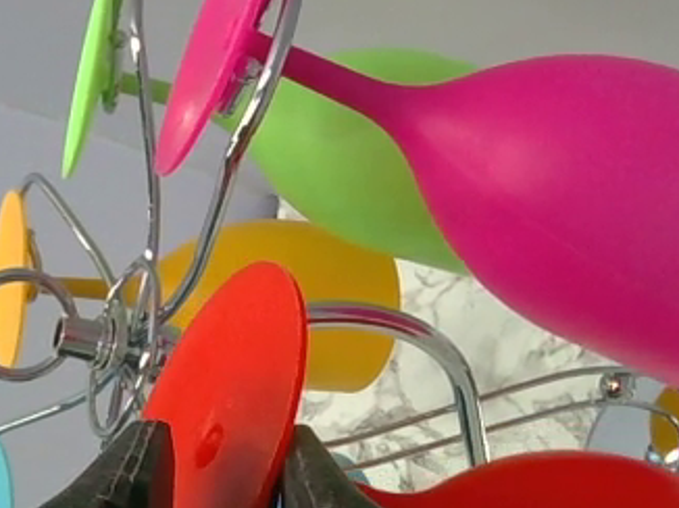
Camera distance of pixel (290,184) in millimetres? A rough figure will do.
313 mm
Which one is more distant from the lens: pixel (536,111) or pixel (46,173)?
Pixel (46,173)
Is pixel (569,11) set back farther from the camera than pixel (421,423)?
No
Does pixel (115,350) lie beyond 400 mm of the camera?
No
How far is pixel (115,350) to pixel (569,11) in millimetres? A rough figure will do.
278 mm
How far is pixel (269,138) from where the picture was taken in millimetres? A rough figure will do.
301 mm
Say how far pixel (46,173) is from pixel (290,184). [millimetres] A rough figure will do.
565 mm
